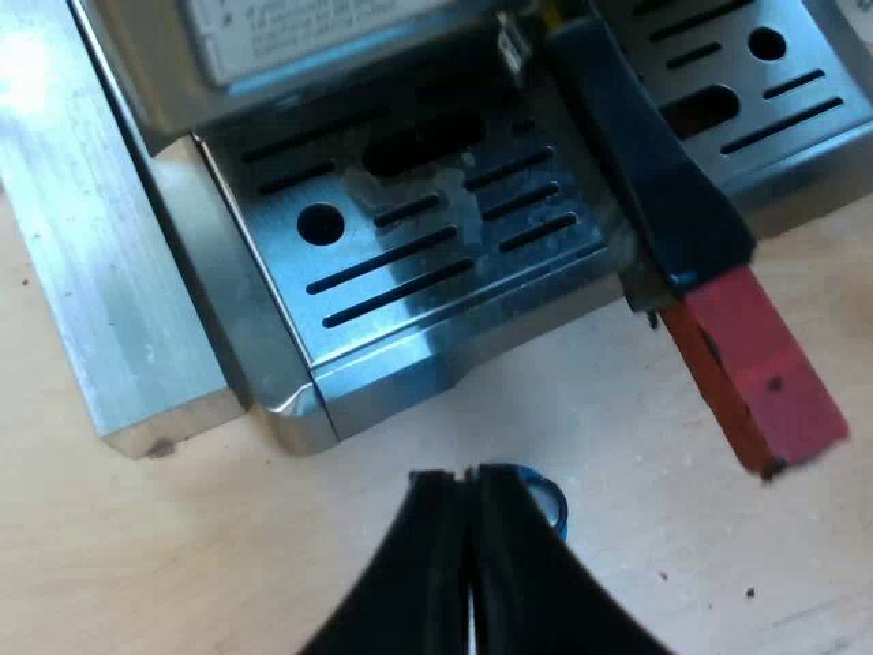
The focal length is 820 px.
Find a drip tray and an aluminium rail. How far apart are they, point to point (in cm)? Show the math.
Drip tray: pixel (423, 259), depth: about 33.8 cm
Aluminium rail: pixel (96, 273), depth: about 32.9 cm
Gap across the image: about 12.9 cm
Depth gap = 33.8 - 32.9 = 0.9 cm
Distance = sqrt(gap across the image^2 + depth gap^2) = sqrt(12.9^2 + 0.9^2) = 12.9 cm
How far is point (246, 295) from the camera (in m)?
0.33
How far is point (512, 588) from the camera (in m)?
0.08
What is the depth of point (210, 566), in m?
0.35
